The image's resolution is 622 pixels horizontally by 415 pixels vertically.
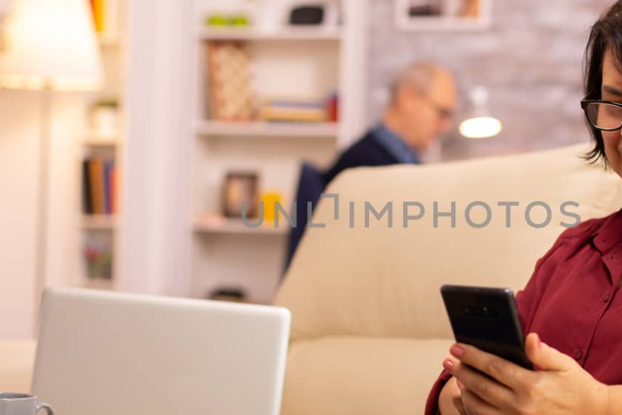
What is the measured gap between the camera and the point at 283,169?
4.58 meters

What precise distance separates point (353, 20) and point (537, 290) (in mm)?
3008

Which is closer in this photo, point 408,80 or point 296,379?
point 296,379

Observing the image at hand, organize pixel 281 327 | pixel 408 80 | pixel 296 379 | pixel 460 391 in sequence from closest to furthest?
pixel 460 391 < pixel 281 327 < pixel 296 379 < pixel 408 80

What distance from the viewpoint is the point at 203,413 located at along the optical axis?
5.61 feet

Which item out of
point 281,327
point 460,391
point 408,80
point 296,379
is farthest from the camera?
point 408,80

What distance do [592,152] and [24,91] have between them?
3442mm

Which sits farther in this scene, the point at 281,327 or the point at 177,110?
the point at 177,110

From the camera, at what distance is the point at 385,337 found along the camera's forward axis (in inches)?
79.9

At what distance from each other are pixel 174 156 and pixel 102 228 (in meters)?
0.43

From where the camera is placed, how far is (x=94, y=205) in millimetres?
4502

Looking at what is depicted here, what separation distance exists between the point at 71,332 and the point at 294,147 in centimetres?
285

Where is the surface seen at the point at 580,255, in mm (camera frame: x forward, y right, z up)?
(1422, 364, -65)

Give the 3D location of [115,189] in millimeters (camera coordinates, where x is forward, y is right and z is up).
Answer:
(4478, -799, 76)

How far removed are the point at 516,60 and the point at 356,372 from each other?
262 cm

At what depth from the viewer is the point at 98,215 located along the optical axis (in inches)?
177

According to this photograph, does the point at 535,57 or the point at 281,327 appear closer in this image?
the point at 281,327

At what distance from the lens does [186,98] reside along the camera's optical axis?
455cm

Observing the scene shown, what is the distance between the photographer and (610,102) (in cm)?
132

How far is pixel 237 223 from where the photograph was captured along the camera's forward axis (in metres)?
4.48

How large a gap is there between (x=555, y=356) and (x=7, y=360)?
125 centimetres

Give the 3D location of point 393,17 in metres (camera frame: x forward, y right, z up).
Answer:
(4.43, 0.35, 0.79)

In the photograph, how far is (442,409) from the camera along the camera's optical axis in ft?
4.59
